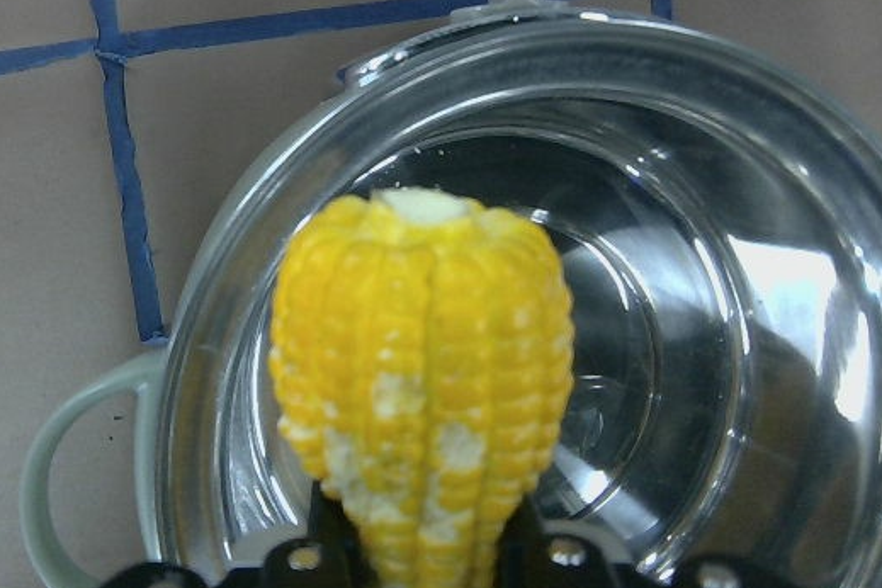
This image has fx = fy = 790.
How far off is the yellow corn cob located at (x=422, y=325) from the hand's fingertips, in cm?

5.9 centimetres

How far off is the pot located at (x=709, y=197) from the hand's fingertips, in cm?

16.9 centimetres

